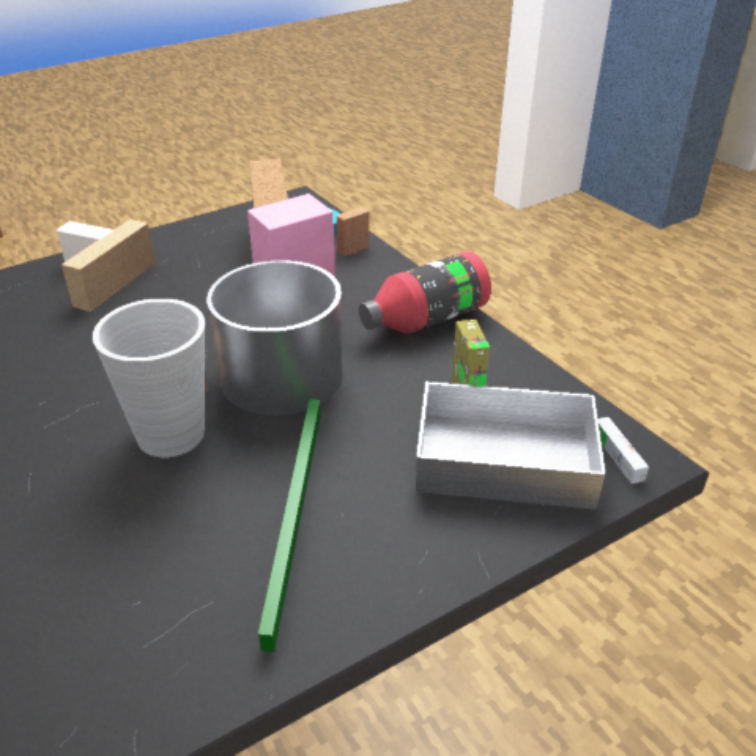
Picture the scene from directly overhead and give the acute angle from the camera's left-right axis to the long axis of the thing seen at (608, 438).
around 74 degrees
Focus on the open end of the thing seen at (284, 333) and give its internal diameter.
around 12.5 cm
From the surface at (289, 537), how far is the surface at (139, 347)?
around 24.5 cm
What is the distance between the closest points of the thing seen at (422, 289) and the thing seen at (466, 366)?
around 8.3 cm
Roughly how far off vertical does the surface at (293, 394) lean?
around 0 degrees
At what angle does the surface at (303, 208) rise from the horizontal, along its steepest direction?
around 0 degrees
